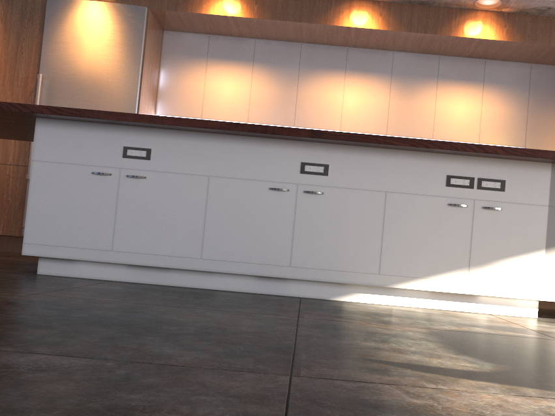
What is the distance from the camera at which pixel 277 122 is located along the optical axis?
20.0 ft

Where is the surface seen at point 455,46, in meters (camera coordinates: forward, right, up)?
(5.76, 1.78, 1.62)

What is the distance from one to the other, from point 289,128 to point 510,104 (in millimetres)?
3659

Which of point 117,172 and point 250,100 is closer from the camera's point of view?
point 117,172

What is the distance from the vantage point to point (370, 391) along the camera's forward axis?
1215 millimetres

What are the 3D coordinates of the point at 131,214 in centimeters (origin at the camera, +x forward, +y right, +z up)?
(341, -84, -4)

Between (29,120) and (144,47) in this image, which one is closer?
(29,120)

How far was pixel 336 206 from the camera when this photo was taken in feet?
11.0

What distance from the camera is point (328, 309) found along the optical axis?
2804 mm

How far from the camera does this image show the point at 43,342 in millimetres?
1473

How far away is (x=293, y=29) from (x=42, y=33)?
2398 mm

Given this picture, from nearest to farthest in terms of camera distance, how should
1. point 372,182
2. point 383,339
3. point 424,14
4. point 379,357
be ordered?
point 379,357
point 383,339
point 372,182
point 424,14

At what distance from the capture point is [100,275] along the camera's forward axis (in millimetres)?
3453

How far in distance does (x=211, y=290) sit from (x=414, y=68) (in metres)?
3.82

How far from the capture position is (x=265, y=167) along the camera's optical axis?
3387 mm

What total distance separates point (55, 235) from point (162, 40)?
3.39 metres

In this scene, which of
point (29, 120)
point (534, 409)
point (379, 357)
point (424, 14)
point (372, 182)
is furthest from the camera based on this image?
point (424, 14)

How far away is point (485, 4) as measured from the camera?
5.40 m

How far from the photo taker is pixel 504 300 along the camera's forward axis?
332cm

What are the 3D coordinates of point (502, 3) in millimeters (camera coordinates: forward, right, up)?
(5333, 2089, 1902)

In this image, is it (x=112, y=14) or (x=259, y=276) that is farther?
(x=112, y=14)

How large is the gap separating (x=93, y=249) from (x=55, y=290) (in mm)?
756

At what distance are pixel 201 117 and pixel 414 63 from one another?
90.9 inches
